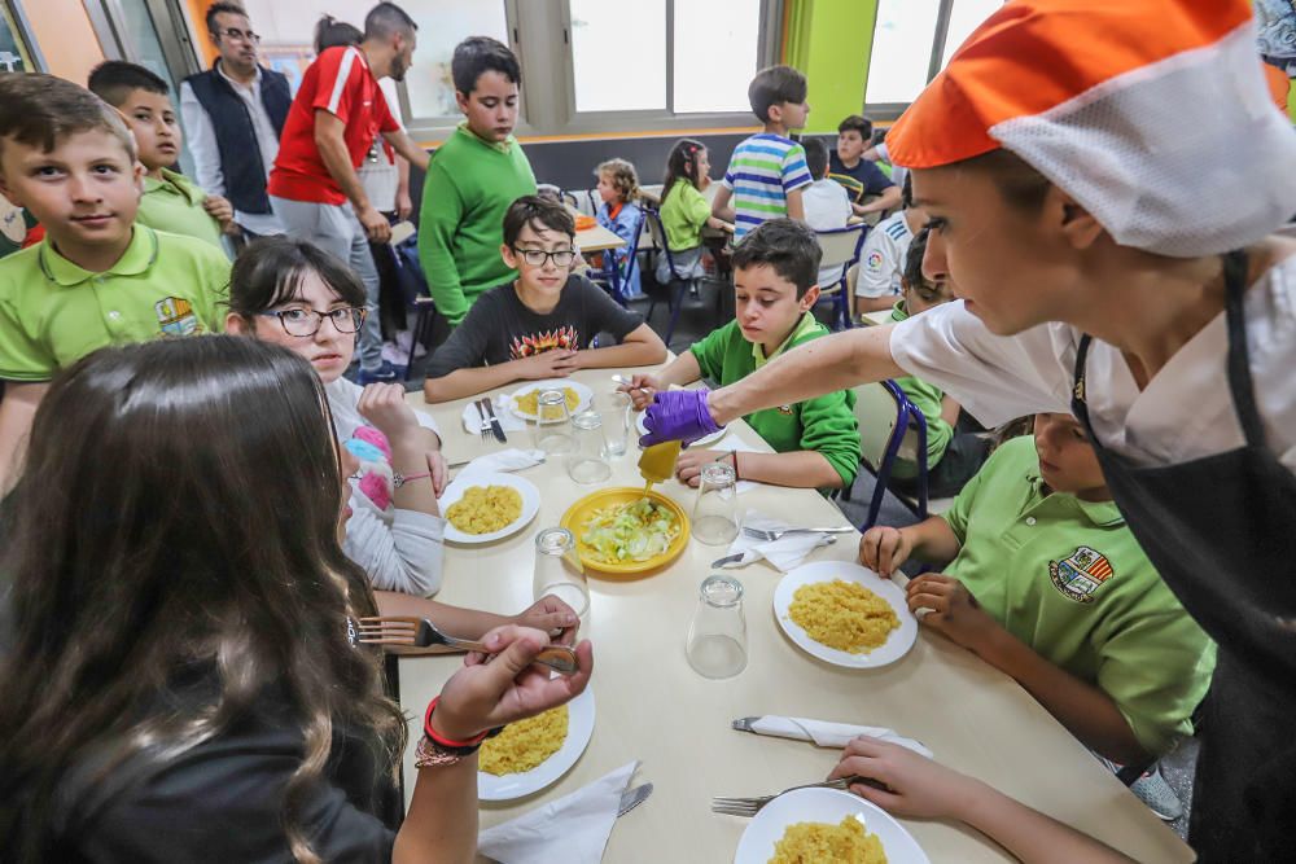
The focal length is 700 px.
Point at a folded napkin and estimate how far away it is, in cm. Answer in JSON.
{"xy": [830, 732], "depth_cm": 69.1}
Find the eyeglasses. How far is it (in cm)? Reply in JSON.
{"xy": [316, 320], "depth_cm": 108.9}
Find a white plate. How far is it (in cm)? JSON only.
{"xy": [866, 580], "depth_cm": 86.7}
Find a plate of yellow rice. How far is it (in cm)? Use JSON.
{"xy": [845, 614], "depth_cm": 80.7}
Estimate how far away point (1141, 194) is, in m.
0.488
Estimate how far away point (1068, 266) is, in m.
0.550
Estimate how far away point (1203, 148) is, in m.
0.480
